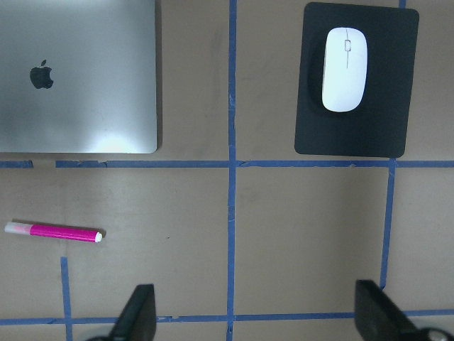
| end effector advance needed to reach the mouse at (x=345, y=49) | 30.5 centimeters. |
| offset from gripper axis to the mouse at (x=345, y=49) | Right: 14.5 centimeters, then up: 18.8 centimeters. |
